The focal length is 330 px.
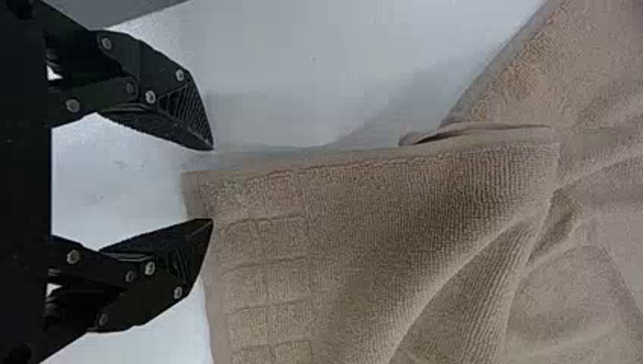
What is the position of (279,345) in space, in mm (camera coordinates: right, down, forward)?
(-32, 113, 226)

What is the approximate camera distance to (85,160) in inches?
7.41

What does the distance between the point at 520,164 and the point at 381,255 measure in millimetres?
95

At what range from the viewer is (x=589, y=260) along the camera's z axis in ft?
0.811

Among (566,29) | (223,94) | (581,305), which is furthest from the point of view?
(581,305)

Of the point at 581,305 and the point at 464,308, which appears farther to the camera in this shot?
the point at 581,305

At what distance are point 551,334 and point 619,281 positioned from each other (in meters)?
0.067

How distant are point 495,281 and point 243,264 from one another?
157 mm

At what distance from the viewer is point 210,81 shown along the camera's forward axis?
0.626ft

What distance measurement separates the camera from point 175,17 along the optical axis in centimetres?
18.3

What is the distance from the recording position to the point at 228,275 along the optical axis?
21.5 centimetres

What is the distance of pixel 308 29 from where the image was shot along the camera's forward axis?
0.194 meters

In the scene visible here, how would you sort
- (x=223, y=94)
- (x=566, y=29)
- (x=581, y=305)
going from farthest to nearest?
(x=581, y=305)
(x=566, y=29)
(x=223, y=94)

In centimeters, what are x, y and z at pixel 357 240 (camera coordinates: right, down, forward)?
(2.0, 3.9, 21.4)

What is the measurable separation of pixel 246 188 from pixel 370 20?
0.127 metres

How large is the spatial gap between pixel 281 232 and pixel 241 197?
0.112 ft

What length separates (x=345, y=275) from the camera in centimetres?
21.8

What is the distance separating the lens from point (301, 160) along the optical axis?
0.207 meters

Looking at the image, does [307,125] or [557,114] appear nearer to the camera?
[307,125]

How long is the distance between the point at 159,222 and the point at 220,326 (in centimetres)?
8.0

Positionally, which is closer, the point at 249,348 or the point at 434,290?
the point at 434,290

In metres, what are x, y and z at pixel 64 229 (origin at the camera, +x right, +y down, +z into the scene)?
(-0.156, 0.029, 0.194)

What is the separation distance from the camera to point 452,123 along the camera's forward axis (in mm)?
198
